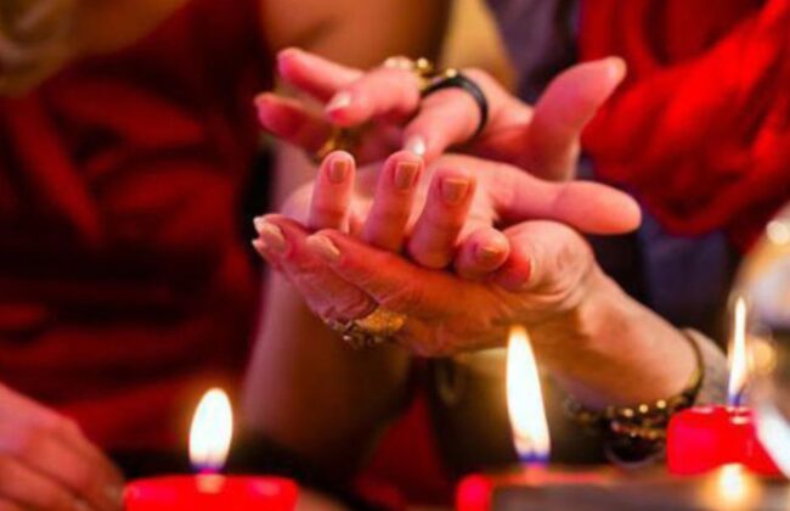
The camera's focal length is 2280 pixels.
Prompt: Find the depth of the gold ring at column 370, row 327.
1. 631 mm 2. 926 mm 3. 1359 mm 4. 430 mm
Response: 2

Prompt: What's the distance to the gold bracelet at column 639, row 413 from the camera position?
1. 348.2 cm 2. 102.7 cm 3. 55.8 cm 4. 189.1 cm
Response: 2

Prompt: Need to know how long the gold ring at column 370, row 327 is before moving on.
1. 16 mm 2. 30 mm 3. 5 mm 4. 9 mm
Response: 2

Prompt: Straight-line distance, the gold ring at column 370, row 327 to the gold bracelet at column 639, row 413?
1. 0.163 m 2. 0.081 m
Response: 1

